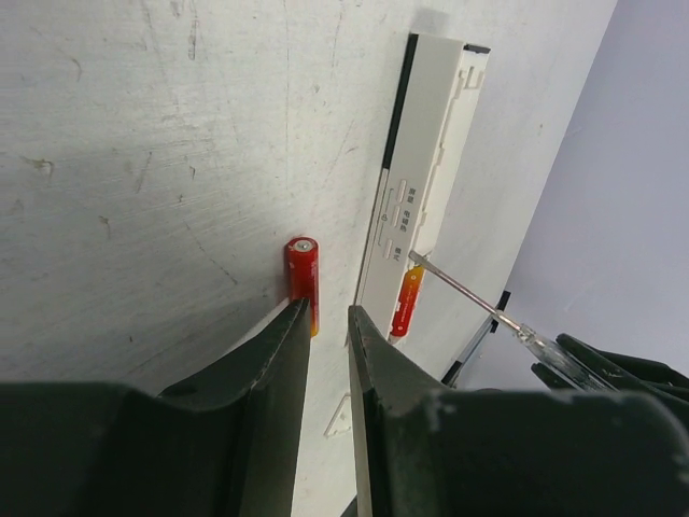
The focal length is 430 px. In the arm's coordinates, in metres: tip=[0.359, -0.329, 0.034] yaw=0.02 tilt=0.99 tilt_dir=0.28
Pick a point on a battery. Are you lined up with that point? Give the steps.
Battery: at (303, 248)
Going straight down, the gripper lands at: (300, 297)
Offset right in the image ~ 0.003 m
Offset up in the image ~ 0.020 m
Image right, in the arm's axes = (cos(yaw), sin(yaw)) = (cos(0.02), sin(0.02)) = (1.000, 0.020)
Image up, in the arm's axes = (-sin(yaw), cos(yaw)) = (-0.020, 1.000)
Move = offset right * image right + offset up * image up = 0.003 * (1.000, 0.020) + 0.020 * (-0.020, 1.000) = (0.003, 0.020) m
Target = tip + move = (0.359, -0.329) + (0.003, 0.020) = (0.362, -0.309) m
Length of the move = sqrt(0.003**2 + 0.020**2) = 0.02022 m
Lined up (within 0.02 m)? 0.02022 >= 0.02, so no
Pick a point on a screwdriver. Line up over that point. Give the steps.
Screwdriver: at (549, 352)
Going straight down, the gripper lands at: (300, 297)
Offset right in the image ~ 0.078 m
Offset up in the image ~ -0.051 m
Image right, in the arm's axes = (cos(yaw), sin(yaw)) = (cos(0.02), sin(0.02)) = (1.000, 0.020)
Image up, in the arm's axes = (-sin(yaw), cos(yaw)) = (-0.020, 1.000)
Move = offset right * image right + offset up * image up = 0.078 * (1.000, 0.020) + (-0.051) * (-0.020, 1.000) = (0.079, -0.049) m
Target = tip + move = (0.359, -0.329) + (0.079, -0.049) = (0.438, -0.378) m
Length of the move = sqrt(0.079**2 + (-0.049)**2) = 0.093 m
Lined up already (within 0.02 m)? 0.093 >= 0.02, so no
